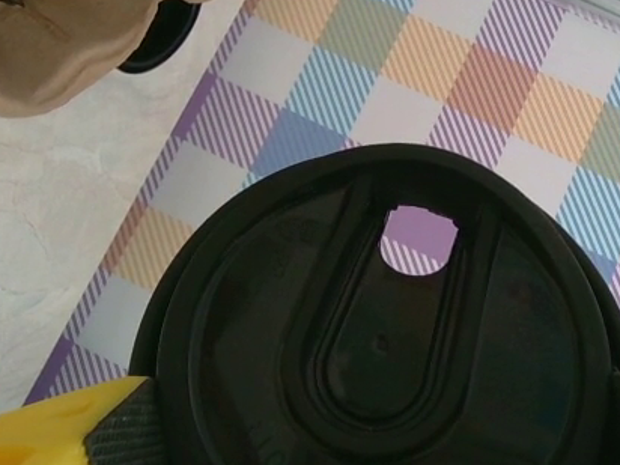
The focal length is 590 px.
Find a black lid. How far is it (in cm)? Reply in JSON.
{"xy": [351, 399], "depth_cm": 9.3}
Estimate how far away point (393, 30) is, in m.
0.74
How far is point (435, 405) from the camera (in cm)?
9.1
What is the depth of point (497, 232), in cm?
10.4
